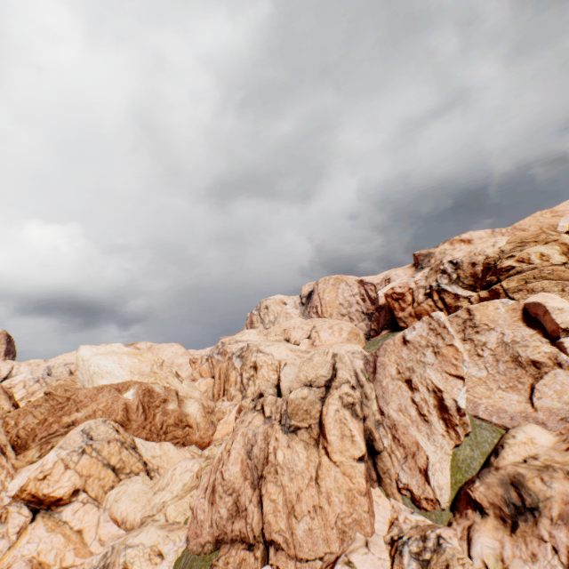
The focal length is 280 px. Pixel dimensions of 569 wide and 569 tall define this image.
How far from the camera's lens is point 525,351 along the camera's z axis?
1366 centimetres

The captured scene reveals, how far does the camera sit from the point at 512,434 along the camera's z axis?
11664 millimetres

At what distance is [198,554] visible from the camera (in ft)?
51.3

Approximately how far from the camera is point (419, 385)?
1441 centimetres

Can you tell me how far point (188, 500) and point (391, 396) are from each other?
1698 centimetres

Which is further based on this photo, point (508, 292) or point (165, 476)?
point (165, 476)

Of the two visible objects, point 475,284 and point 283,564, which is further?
point 475,284

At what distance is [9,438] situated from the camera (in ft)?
102

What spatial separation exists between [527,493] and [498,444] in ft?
7.17

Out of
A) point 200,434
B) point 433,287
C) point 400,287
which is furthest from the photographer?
point 400,287

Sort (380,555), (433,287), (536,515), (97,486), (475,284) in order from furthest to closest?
(433,287), (475,284), (97,486), (380,555), (536,515)

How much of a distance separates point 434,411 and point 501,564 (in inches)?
222

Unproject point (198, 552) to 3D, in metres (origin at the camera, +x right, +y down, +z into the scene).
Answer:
(-4.72, 14.75, 15.66)

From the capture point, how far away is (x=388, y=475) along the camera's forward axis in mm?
13523

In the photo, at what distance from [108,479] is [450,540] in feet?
105

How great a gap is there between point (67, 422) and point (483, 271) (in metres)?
44.5

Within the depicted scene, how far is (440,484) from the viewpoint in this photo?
12.0 m

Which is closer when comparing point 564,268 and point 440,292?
point 564,268

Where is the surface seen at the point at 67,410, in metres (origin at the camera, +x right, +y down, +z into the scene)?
(-26.58, 15.38, 34.78)

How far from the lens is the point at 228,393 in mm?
62656

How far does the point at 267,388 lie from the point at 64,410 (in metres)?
29.9

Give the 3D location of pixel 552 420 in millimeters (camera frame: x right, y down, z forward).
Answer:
(11130, 5629, 11812)

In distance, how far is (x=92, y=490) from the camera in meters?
27.2
